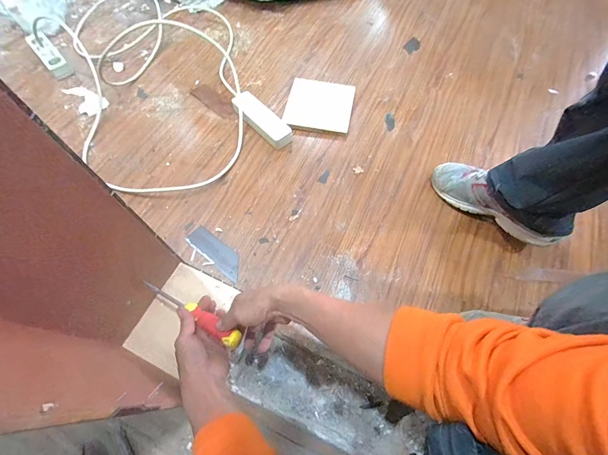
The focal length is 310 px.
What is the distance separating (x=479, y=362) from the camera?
259 millimetres

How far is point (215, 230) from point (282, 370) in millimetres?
336

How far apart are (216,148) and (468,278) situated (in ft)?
2.23

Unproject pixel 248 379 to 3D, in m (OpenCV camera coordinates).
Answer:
(-0.110, 0.301, 0.618)

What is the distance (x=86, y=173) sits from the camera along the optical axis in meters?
0.38

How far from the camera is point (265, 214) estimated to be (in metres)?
0.74

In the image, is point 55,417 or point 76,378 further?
point 76,378

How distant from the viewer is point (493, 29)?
103.9 cm

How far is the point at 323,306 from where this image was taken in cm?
40.1

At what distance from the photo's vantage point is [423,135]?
0.84m

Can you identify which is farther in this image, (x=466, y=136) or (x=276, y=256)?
(x=466, y=136)

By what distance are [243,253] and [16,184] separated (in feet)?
1.38

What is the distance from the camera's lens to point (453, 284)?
25.86 inches

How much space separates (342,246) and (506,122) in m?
0.60

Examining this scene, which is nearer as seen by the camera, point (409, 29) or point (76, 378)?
point (76, 378)

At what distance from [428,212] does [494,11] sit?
2.923 feet

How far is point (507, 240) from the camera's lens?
27.41 inches

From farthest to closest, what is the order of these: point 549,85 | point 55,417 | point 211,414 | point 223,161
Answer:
point 549,85 → point 223,161 → point 211,414 → point 55,417

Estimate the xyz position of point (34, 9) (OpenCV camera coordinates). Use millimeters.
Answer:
(-864, -700, 1000)

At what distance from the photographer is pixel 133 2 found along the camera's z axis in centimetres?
112.4

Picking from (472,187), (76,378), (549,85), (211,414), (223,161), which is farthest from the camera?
(549,85)

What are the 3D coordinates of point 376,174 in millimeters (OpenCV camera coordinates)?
(184, -133, 785)

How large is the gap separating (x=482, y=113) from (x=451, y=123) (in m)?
0.10
